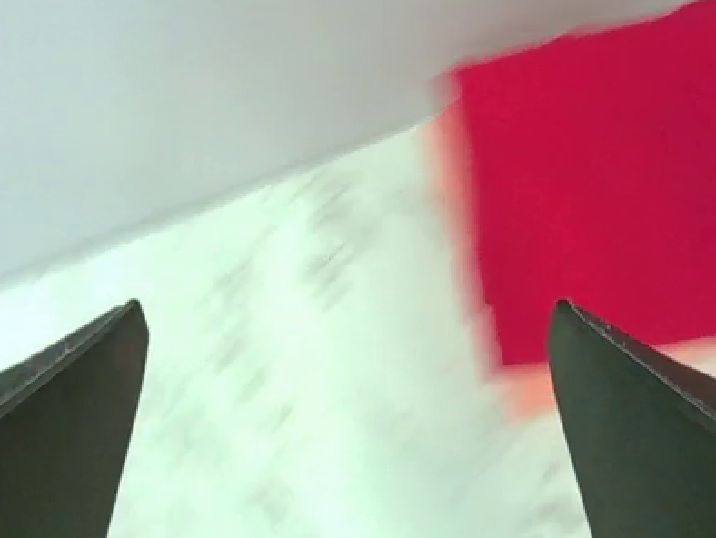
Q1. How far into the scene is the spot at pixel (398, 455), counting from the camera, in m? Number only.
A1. 0.496

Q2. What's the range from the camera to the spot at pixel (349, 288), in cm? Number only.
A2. 56.3

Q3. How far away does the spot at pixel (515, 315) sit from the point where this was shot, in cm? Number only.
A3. 44.1

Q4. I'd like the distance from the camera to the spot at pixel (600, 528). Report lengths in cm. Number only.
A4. 12.4

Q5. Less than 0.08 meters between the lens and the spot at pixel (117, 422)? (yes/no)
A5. no

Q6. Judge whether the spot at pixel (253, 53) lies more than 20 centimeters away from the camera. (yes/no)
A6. yes

